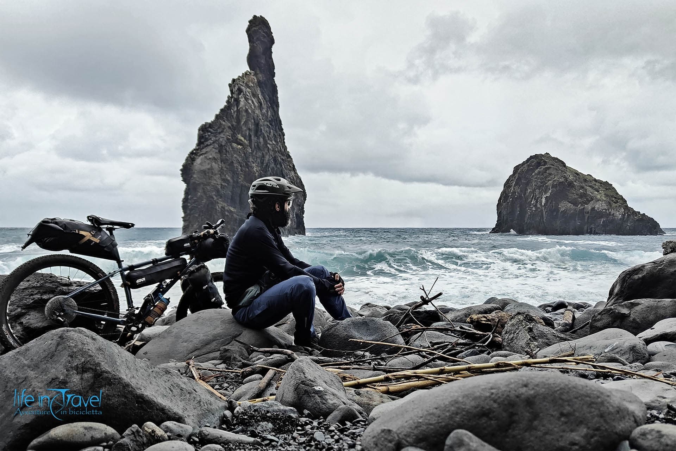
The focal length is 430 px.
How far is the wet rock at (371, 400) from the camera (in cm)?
231.8
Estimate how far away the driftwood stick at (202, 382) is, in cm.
287.3
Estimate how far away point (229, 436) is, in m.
1.812
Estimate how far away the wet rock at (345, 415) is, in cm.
204.9
